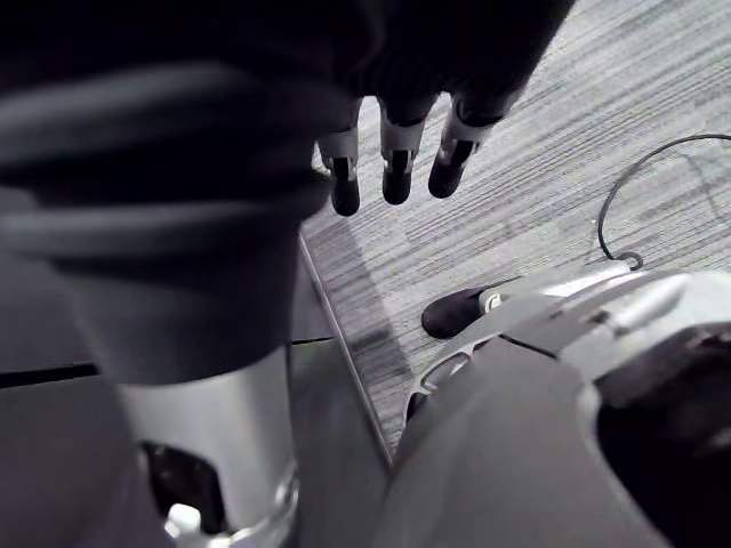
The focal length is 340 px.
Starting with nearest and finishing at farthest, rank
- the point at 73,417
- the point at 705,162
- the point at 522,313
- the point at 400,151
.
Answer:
the point at 73,417 < the point at 400,151 < the point at 522,313 < the point at 705,162

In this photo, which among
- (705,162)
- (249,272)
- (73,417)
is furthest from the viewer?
(705,162)

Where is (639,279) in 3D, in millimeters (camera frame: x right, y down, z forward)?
(104, -3, 126)

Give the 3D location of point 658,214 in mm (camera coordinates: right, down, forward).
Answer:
(450, -107, 508)

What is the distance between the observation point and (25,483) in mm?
97

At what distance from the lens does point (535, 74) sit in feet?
1.837

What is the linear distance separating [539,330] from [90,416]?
16.6 centimetres

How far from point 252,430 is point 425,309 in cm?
53.5

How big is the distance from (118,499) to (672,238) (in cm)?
68.4

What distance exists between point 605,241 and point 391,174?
497mm

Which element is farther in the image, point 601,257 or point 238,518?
point 601,257

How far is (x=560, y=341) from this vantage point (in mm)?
115

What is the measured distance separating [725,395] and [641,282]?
4.2 cm

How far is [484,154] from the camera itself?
1.893 feet

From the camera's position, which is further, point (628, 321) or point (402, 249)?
point (402, 249)

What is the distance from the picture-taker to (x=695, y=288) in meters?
0.103

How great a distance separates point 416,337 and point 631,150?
1.429 feet

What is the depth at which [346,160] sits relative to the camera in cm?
15.1

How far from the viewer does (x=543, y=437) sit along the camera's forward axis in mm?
79

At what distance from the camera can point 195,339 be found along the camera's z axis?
61 mm

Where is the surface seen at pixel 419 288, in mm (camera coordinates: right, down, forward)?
(113, 3, 598)

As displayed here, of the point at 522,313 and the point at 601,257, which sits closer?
the point at 522,313

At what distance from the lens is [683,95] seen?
0.502m
